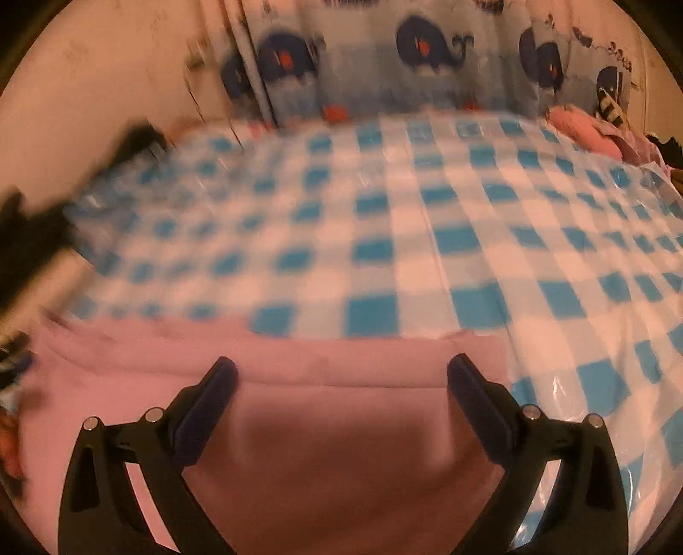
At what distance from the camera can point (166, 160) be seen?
54.1 cm

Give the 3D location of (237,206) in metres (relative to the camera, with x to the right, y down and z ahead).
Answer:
(-0.228, -0.170, 0.523)

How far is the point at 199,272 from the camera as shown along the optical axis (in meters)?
0.415

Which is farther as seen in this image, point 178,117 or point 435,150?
point 178,117

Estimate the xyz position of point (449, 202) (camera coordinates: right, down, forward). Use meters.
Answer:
(0.172, -0.133, 0.385)

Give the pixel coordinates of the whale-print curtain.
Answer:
(426, 64)

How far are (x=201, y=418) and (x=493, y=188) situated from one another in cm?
49.3

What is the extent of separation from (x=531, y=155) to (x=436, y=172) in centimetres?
24.3

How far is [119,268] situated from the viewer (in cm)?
43.0

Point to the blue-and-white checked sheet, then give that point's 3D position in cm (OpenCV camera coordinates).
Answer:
(405, 239), at (8.6, -6.2, 35.1)

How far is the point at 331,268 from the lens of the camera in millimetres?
351

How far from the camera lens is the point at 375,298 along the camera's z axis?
292 mm

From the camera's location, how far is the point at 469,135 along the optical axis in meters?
0.465

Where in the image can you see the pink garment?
(342, 427)

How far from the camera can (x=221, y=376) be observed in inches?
3.57

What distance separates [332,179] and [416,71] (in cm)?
55.8

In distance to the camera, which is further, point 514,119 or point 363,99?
point 363,99

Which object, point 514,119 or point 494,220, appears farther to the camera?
point 514,119

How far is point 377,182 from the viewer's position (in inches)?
18.13

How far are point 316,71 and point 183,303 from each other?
814 mm
